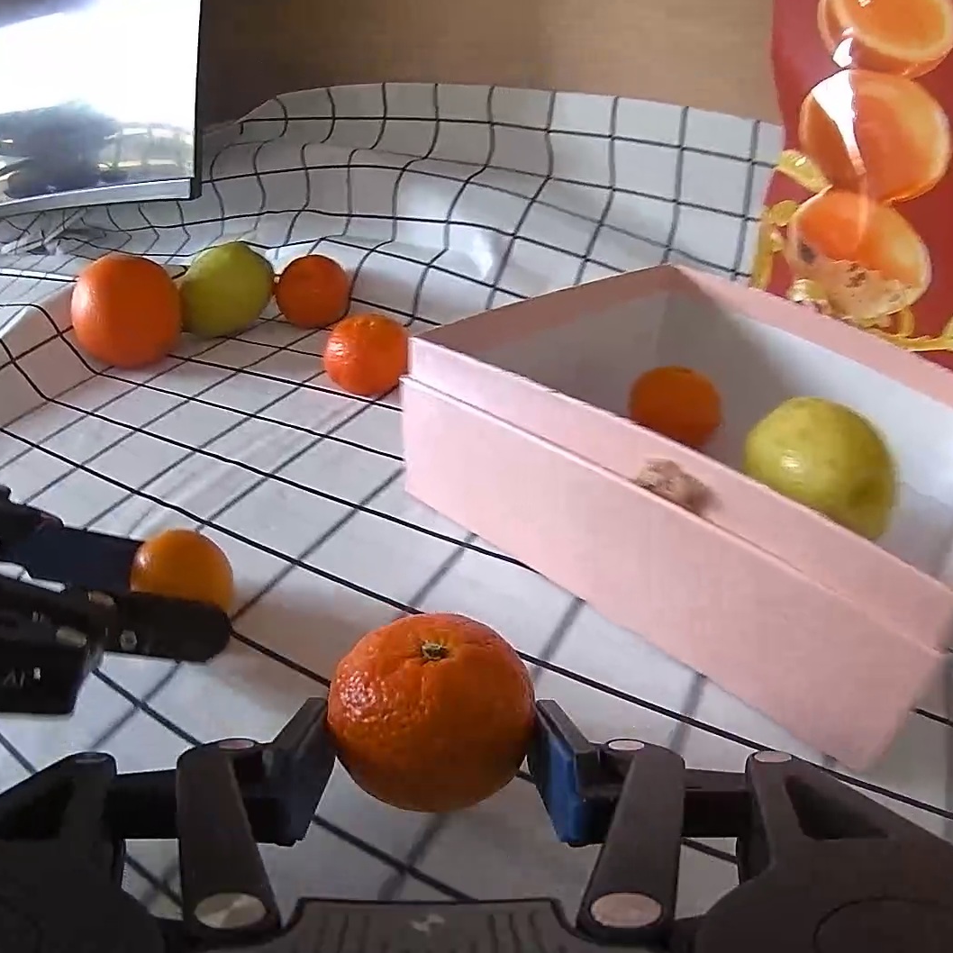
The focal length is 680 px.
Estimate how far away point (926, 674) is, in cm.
13.6
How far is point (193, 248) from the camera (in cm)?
54.0
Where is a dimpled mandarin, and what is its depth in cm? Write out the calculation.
Location: (432, 710)
Edges: (326, 712), (535, 712)
Apparent size = 535 - 326 = 209 px
Actual size ≈ 3.8 cm
Distance from the camera = focal length * actual size / apparent size = 680 * 3.8 / 209 = 12.4 cm
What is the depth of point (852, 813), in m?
0.067
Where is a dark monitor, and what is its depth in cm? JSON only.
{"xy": [48, 84], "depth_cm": 43.2}
